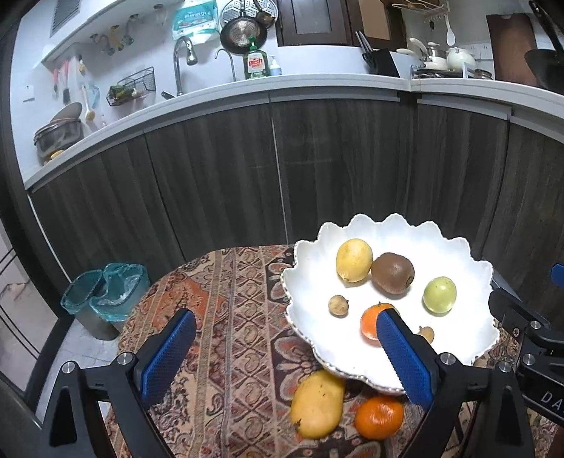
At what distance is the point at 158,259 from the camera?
2.721 feet

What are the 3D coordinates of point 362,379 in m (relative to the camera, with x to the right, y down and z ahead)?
(0.067, 0.123, 0.153)

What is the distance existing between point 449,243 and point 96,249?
1199 millimetres

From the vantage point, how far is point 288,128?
0.62 metres

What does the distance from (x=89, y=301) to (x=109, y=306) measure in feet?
0.38

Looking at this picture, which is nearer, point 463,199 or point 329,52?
point 463,199

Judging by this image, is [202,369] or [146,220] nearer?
[202,369]

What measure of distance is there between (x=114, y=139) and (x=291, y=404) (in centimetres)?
83.5

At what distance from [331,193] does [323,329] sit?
0.54 metres

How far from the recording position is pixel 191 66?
90.4 cm

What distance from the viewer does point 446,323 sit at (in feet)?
0.74

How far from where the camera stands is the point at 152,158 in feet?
2.08

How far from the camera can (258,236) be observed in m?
0.80

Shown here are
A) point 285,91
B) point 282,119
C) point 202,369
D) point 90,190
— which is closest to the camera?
point 202,369

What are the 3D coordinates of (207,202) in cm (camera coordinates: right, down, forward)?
(-24.0, -8.9, 72.2)

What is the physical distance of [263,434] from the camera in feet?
0.52

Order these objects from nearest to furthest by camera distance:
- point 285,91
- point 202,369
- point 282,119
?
point 202,369
point 285,91
point 282,119

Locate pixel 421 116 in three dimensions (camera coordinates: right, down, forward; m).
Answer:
(0.408, -0.344, 0.541)

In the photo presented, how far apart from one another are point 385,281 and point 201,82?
119.0 centimetres

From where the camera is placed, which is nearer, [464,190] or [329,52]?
[464,190]

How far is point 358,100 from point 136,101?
1161 mm

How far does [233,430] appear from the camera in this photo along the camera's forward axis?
16.0 centimetres

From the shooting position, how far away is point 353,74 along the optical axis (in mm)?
522
